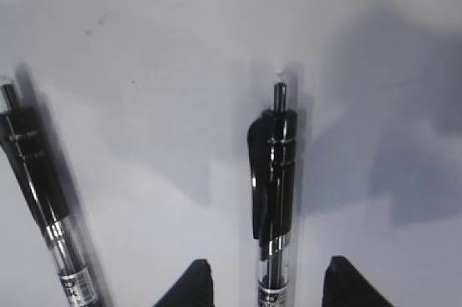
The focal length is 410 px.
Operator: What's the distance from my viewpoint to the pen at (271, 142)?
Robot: Roughly 12.9cm.
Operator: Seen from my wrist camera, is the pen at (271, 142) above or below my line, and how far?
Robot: Up 3.2cm.
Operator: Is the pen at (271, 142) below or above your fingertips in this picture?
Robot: Above.
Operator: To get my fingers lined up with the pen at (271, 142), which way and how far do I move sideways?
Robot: Right 0.3cm.
